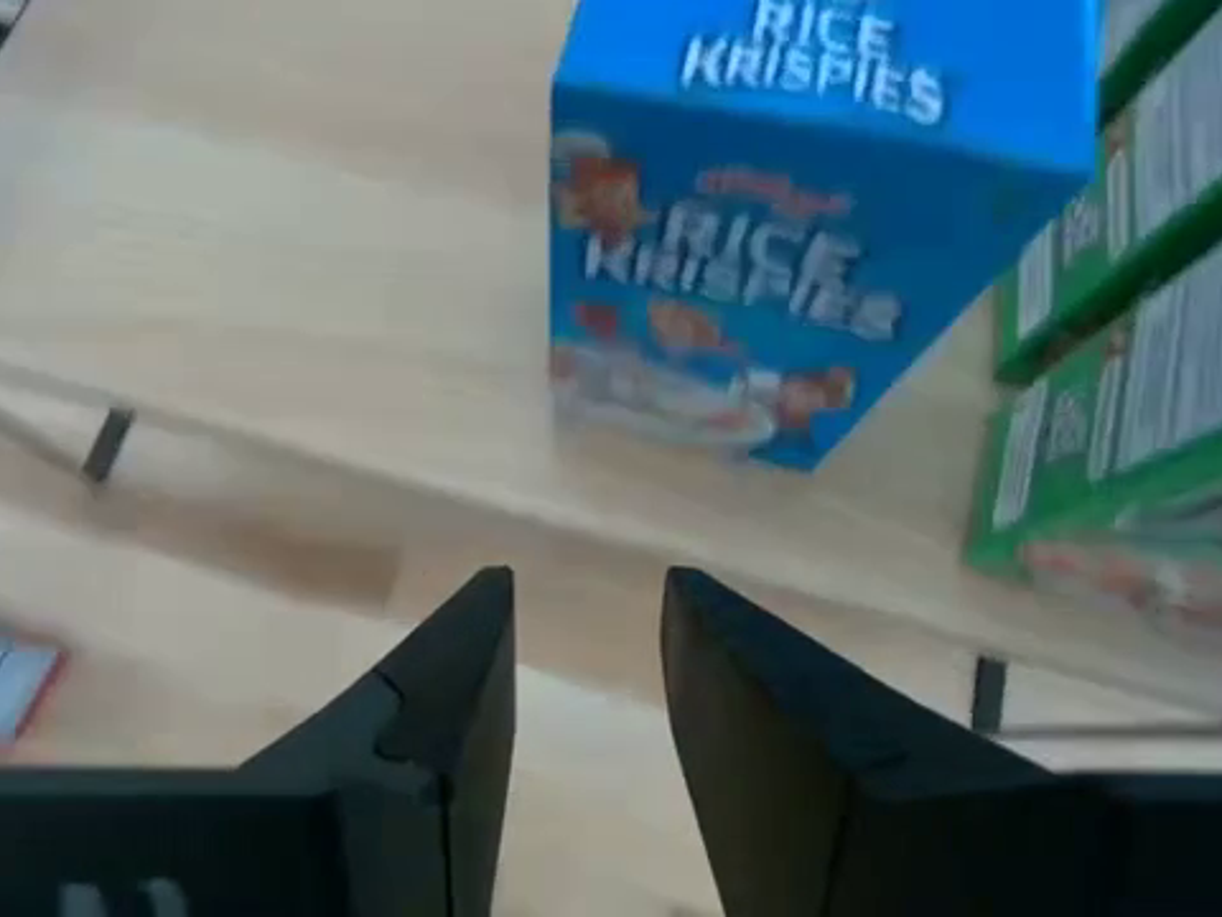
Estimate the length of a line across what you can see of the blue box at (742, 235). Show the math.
Actual size ~ 7.4 cm
Opposite edges: (551, 235), (1032, 235)
Size in pixels = 1032 - 551 = 481 px
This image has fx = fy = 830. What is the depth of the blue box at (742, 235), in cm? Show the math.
Distance = focal length * actual size / size in pixels = 830 * 7.4 / 481 = 12.8 cm
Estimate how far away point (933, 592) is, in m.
0.20
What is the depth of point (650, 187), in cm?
12.8
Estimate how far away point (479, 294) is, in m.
0.24
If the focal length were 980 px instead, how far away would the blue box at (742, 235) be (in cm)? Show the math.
Distance = focal length * actual size / size in pixels = 980 * 7.4 / 481 = 15.1 cm
